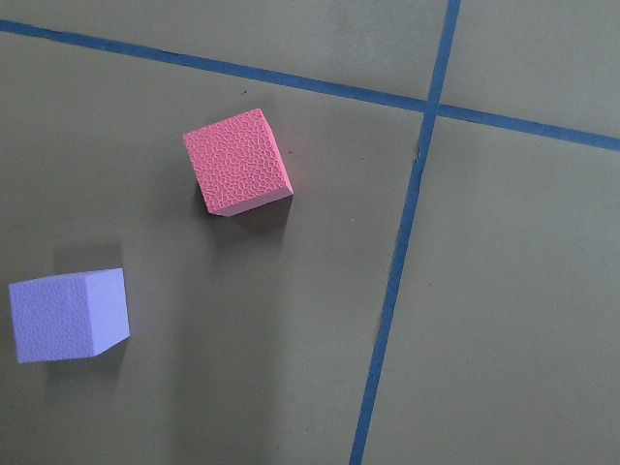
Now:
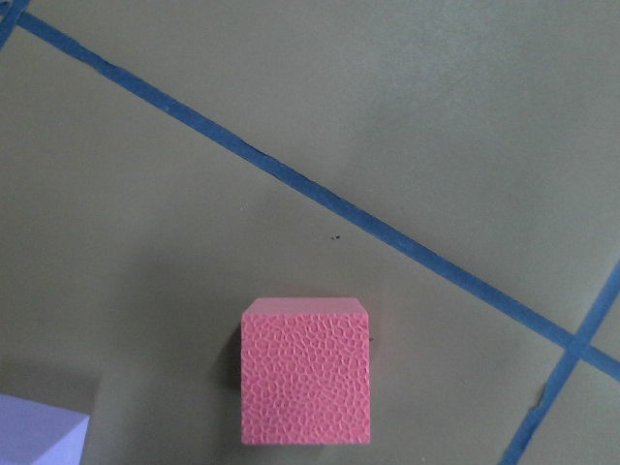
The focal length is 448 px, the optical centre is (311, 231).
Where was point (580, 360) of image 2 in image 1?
[437, 116]
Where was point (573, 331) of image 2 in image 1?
[426, 98]
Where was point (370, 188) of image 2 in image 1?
[255, 51]
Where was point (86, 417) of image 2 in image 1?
[120, 269]
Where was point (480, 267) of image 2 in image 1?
[347, 78]
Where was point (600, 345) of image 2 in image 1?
[446, 101]
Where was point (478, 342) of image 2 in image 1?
[362, 128]
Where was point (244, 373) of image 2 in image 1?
[196, 170]
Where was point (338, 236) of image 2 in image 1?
[245, 91]
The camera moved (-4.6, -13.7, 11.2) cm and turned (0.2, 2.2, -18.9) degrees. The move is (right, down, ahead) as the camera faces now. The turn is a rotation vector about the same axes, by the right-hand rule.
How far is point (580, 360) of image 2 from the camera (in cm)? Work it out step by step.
In image 1: (437, 116)
Lens distortion: small
Without the rotation = (437, 116) rotated by (-0.2, -2.2, 18.9) degrees = (449, 163)
Parallax in y = 163 - 360 = -197 px
Pixels from centre = 163 - 231 = -68 px
Depth = (focal length * move down - pixels from centre * move ahead) / parallax = (448 * (-13.7) - (-68) * 11.2) / (-197) = (-6137.6 - (-761.6)) / (-197) = -5376 / (-197) = 27.3 cm
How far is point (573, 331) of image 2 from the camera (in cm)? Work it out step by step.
In image 1: (426, 98)
Lens distortion: small
Without the rotation = (426, 98) rotated by (-0.2, -2.2, 18.9) degrees = (444, 142)
Parallax in y = 142 - 331 = -189 px
Pixels from centre = 142 - 231 = -89 px
Depth = (focal length * move down - pixels from centre * move ahead) / parallax = (448 * (-13.7) - (-89) * 11.2) / (-189) = (-6137.6 - (-996.8)) / (-189) = -5140.8 / (-189) = 27.2 cm
